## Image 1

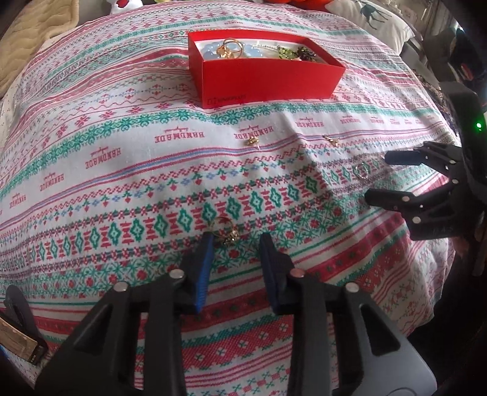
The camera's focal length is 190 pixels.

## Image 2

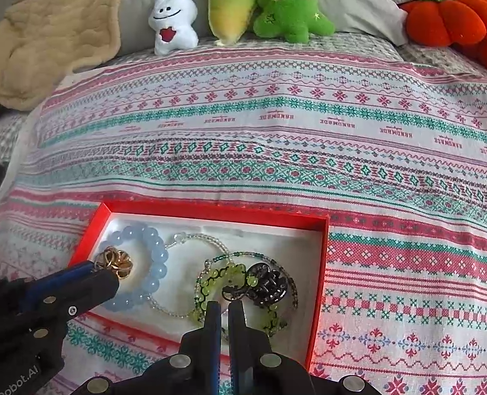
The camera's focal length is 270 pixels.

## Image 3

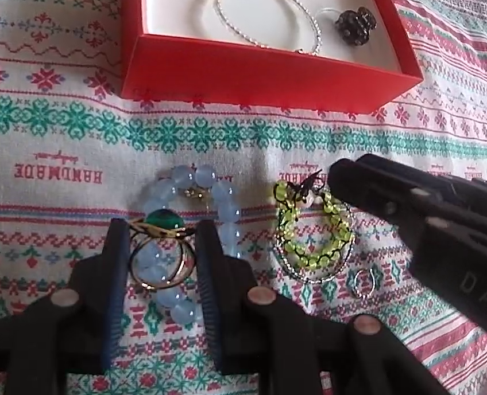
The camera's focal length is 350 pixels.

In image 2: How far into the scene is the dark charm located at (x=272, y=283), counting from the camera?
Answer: 139 mm
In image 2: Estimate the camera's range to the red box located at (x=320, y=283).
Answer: 131 mm
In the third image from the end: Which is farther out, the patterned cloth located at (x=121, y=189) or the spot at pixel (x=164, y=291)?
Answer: the patterned cloth located at (x=121, y=189)
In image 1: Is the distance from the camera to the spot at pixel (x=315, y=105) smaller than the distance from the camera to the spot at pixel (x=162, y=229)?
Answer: no
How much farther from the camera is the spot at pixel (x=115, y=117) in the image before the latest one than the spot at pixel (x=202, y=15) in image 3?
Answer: 225 mm
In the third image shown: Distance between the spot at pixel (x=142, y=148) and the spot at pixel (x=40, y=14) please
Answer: 92 mm
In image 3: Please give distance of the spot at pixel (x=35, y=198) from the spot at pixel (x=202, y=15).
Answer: 120 mm
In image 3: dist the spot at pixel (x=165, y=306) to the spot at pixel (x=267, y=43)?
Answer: 142 mm
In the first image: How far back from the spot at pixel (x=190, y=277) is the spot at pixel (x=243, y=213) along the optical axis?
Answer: 57 mm
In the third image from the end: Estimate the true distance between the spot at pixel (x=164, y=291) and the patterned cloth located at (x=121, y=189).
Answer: 95 mm
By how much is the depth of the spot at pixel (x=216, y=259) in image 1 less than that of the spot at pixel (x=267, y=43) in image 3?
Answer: 62 mm
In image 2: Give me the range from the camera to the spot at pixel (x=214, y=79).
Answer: 366 mm
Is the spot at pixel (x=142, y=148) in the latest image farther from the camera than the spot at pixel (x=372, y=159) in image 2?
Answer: no
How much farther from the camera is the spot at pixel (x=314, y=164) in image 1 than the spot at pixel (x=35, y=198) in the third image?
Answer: 22 mm
